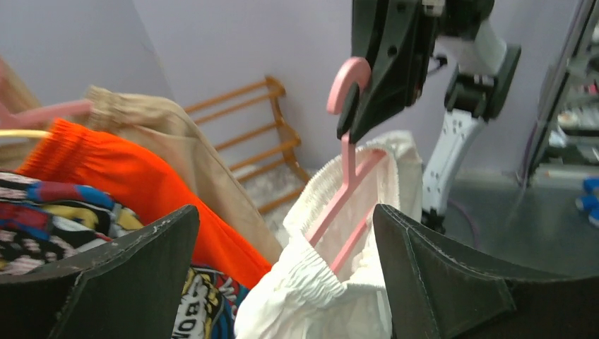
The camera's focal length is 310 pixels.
[request] Which way to the point at (317,296) from the tool tip, left or right? Format: JSON
[reply] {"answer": "right"}
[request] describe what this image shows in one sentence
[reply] A wrist camera view of a white garment on a pink hanger between two dark gripper fingers, with a black and white robot arm at the hanger's hook and orange, tan and patterned fabrics to the left.
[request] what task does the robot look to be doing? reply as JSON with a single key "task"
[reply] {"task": "putting a white garment on a pink hanger"}
[request] Looking down the gripper's axis, how far ahead of the tips is the point at (350,78), in inches? A rough figure will do. Format: JSON
[reply] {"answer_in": 5}
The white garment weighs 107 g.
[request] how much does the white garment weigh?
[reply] The white garment weighs 107 g.
